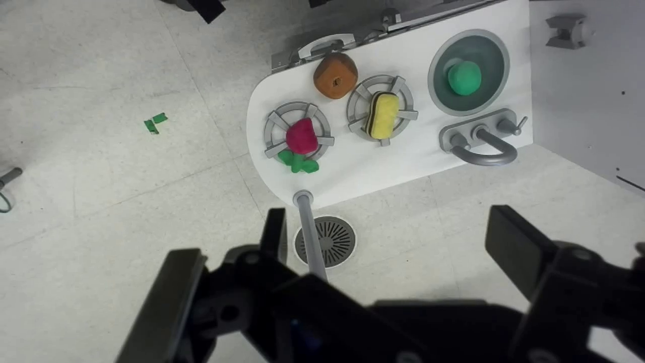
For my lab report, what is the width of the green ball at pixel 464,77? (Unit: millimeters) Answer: Roughly 64 mm.
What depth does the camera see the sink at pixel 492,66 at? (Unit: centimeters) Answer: The depth is 72.1 cm.
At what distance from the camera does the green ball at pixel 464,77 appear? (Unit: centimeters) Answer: Close to 71.4 cm.
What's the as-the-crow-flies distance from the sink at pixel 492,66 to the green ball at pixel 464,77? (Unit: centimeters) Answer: Close to 6.3 cm.
